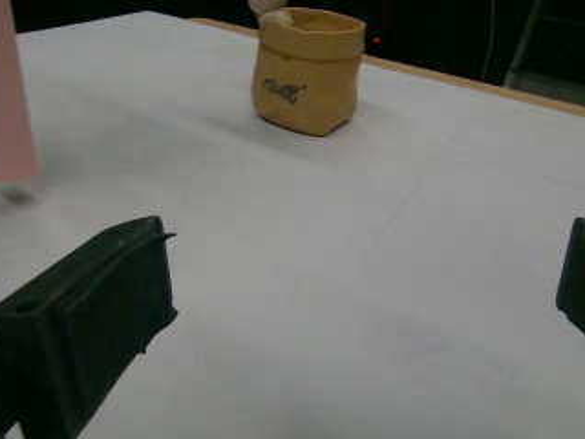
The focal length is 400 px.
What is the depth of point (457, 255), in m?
0.212
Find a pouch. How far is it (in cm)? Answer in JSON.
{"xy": [309, 70], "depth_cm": 27.8}
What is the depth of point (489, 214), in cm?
24.2
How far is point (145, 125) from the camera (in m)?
0.304
